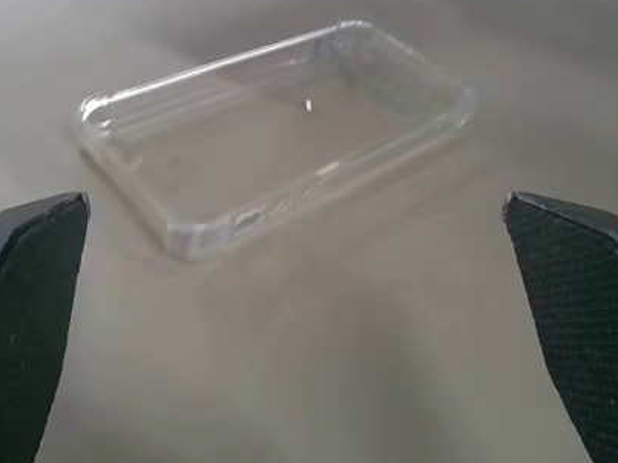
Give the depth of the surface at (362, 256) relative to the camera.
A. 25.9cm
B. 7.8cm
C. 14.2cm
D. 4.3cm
C. 14.2cm
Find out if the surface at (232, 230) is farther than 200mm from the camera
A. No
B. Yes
A. No
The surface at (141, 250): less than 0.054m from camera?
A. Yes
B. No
B. No
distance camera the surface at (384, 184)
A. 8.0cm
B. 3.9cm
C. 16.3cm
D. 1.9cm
C. 16.3cm
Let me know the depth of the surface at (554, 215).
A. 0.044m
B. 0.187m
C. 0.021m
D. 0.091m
D. 0.091m
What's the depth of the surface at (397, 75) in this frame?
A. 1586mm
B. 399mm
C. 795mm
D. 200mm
D. 200mm
